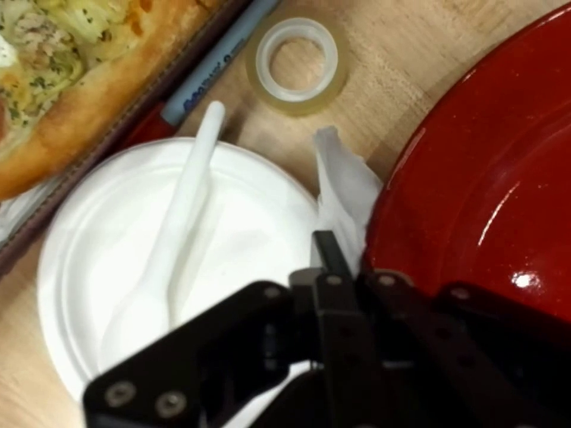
The depth of the glossy red plate at column 423, row 178 is 188 mm.
A straight line from the white plate at column 257, row 238 to the point at column 499, row 40 would be 139 mm long.
The white plastic spoon at column 179, row 220 sits 207 mm from the camera.
From the viewpoint of this photo, the crumpled white napkin at column 343, row 191 is 178 mm away.
Measured from the camera, the marker at column 215, row 69 is 204 mm away.
